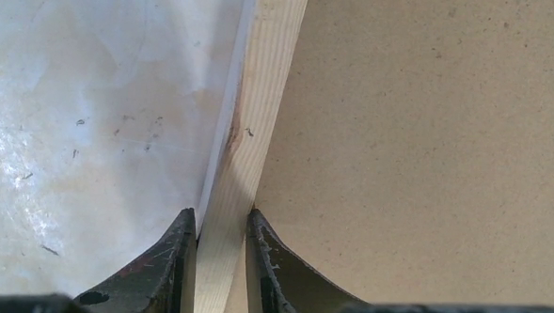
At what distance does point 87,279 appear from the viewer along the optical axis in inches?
6.28

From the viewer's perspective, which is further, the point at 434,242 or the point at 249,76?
the point at 434,242

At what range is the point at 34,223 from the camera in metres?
0.145

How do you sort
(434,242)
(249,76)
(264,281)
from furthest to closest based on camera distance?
(434,242)
(249,76)
(264,281)

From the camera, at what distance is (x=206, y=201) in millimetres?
137

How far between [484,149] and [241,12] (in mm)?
105

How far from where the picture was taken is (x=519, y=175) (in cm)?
17.0

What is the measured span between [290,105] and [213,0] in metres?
0.042

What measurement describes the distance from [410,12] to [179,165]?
0.311ft

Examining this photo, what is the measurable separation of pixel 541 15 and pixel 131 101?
0.143 m

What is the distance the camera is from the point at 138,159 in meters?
0.144

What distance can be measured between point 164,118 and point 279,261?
0.072 metres

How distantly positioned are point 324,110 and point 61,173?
0.097m

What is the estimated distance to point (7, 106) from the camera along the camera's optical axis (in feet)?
0.419

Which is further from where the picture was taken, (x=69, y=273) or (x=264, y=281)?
(x=69, y=273)

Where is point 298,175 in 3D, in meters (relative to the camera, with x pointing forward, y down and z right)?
(0.151, 0.007, 0.007)

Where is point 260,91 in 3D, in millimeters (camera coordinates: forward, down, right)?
(125, -20, -6)

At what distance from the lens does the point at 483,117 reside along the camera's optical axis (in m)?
0.158

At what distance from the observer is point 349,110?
0.146m

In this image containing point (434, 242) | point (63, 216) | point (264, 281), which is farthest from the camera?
point (434, 242)

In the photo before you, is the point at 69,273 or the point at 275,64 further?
the point at 69,273

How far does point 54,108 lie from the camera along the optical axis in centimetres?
13.1

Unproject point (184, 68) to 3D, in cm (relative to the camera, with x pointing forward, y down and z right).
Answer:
(13.5, -3.0, -3.1)
